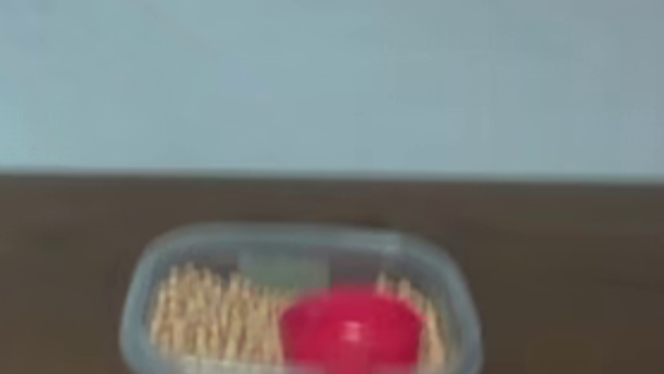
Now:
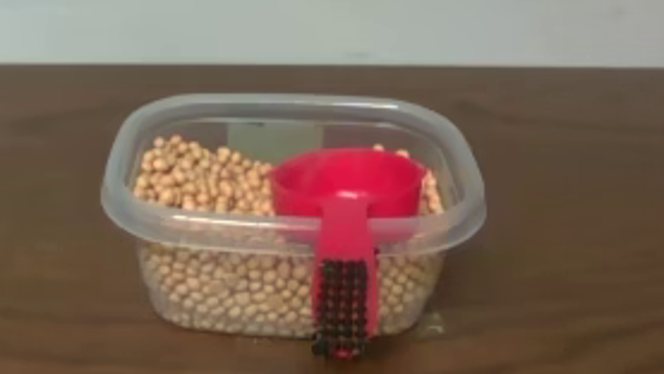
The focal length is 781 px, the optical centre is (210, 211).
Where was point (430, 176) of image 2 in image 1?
[430, 318]
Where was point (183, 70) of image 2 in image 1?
[197, 180]
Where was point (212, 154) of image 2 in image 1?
[224, 280]
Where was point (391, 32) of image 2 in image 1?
[397, 145]
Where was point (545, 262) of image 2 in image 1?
out of view
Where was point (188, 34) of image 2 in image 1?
[202, 146]
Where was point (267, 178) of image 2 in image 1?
[275, 317]
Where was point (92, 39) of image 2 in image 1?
[110, 149]
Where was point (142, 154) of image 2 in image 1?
[159, 291]
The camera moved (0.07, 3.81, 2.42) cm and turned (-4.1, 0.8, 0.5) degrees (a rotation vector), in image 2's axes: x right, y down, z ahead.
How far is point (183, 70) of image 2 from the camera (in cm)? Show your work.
Same point in image 1: (197, 180)
Lens distortion: small
Corrected for the turn = (197, 180) rotated by (4.1, -0.8, -0.5) degrees = (185, 124)
Parallax in y = 124 - 70 = 54 px
Pixels from centre = 124 - 211 = -87 px
Depth = (focal length · move down - pixels from centre · move ahead) / parallax = (781 · 3.81 - (-87) · 2.42) / 54 = (2975.61 - (-210.54)) / 54 = 3186.15 / 54 = 59.0 cm
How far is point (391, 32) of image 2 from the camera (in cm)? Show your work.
Same point in image 1: (397, 145)
Lens distortion: small
Corrected for the turn = (397, 145) rotated by (4.1, -0.8, -0.5) degrees = (386, 87)
Parallax in y = 87 - 32 = 55 px
Pixels from centre = 87 - 211 = -124 px
Depth = (focal length · move down - pixels from centre · move ahead) / parallax = (781 · 3.81 - (-124) · 2.42) / 55 = (2975.61 - (-300.08)) / 55 = 3275.69 / 55 = 59.6 cm
